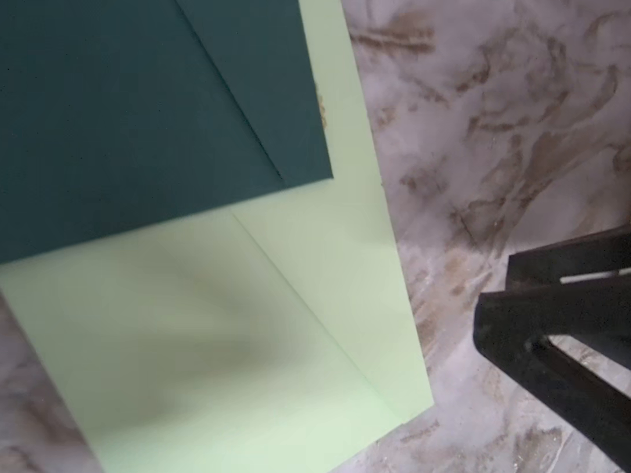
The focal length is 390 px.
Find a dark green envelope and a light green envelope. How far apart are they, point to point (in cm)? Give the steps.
Dark green envelope: pixel (43, 88), depth ≈ 8.9 cm
Light green envelope: pixel (221, 332), depth ≈ 11.8 cm
Difference in the image plane ≈ 6.5 cm
Depth difference = 11.8 − 8.9 = 2.9 cm
Total distance = √(difference in the image plane² + depth difference²) = √(6.5² + 2.9²) = 7.1 cm
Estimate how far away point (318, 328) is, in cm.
13.1
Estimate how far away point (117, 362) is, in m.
0.108
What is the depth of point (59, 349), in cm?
10.2
